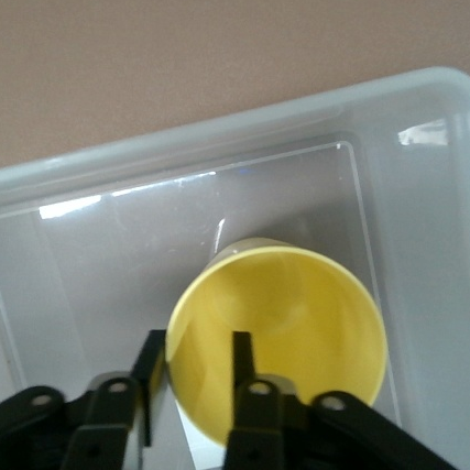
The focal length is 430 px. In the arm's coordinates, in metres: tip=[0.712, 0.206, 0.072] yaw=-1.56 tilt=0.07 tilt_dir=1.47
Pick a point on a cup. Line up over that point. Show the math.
Cup: at (312, 318)
Spot straight below the gripper: (203, 357)
Error right in the image ≈ 0.049 m
Error up in the image ≈ 0.004 m
Image right, in the arm's axes = (cos(yaw), sin(yaw)) = (cos(-1.56), sin(-1.56)) = (0.011, -1.000)
Image up, in the arm's axes = (-sin(yaw), cos(yaw)) = (1.000, 0.011)
Move = error right · image right + error up · image up = 0.049 · (0.011, -1.000) + 0.004 · (1.000, 0.011) = (0.005, -0.049) m
Target = tip + move = (0.712, 0.206) + (0.005, -0.049) = (0.717, 0.157) m
Distance to move = √(0.005² + (-0.049)²) = 0.049 m
Lined up before the move (within 0.02 m)? 0.049 ≥ 0.02, so no
